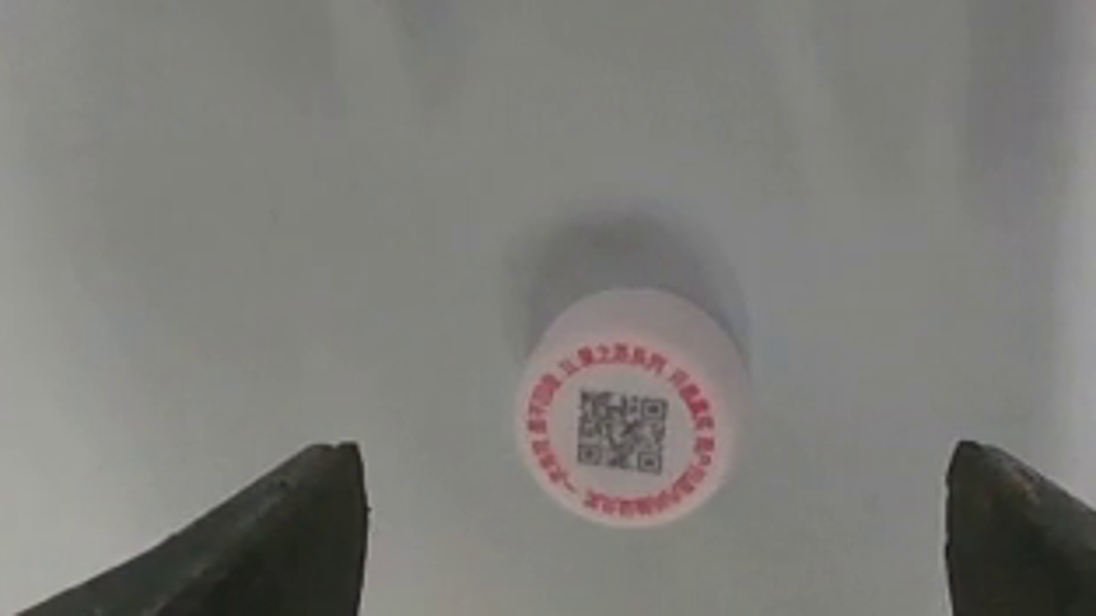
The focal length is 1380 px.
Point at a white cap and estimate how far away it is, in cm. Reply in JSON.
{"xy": [635, 379], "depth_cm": 17.6}
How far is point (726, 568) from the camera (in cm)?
19.4
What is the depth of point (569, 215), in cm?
18.1
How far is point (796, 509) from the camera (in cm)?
18.9
